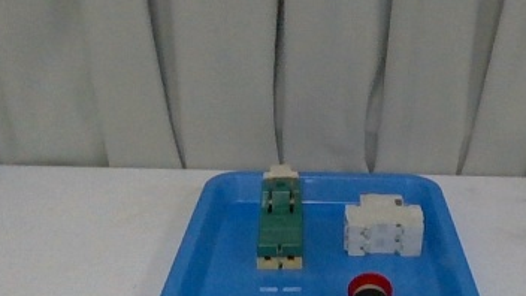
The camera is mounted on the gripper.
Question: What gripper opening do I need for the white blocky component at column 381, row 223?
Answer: 7.5 centimetres

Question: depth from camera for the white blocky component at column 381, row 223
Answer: 57.6 centimetres

